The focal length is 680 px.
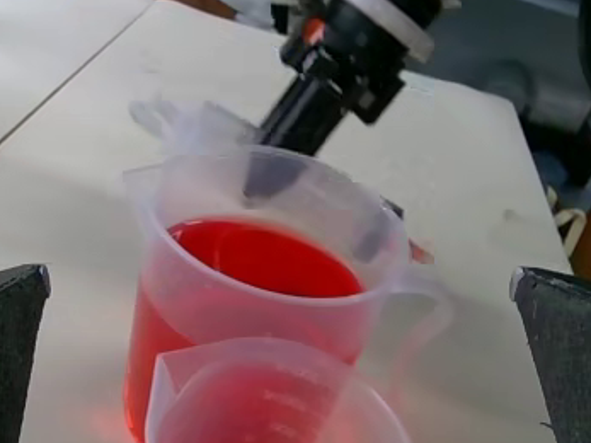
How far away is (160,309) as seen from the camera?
22.1 centimetres

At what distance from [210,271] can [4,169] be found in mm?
235

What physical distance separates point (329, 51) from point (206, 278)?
14.1 cm

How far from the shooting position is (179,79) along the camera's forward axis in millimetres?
555

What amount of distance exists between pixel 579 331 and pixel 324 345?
14.4 centimetres

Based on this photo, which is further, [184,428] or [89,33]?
[89,33]

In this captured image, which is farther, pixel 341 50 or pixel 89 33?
pixel 89 33

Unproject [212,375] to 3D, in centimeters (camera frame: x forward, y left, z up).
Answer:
(20.6, 2.6, -4.8)

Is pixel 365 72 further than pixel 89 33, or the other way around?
pixel 89 33

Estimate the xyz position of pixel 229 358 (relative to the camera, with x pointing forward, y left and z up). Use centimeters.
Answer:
(20.8, 2.1, -4.3)

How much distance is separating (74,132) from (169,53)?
184 mm

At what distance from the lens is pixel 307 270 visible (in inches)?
10.77

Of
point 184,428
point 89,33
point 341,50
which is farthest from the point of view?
point 89,33

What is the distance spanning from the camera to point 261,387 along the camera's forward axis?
0.22m

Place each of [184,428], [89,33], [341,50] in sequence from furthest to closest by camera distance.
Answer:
1. [89,33]
2. [341,50]
3. [184,428]

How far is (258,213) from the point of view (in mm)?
281

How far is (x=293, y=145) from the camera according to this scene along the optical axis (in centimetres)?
31.1

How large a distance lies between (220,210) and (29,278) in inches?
7.34

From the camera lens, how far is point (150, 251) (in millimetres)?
223

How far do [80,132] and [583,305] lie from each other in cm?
40.5

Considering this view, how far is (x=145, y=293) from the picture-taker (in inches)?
8.94

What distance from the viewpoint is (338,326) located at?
220 mm

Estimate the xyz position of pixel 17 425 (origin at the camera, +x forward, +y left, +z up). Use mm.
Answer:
(80, 35, -26)
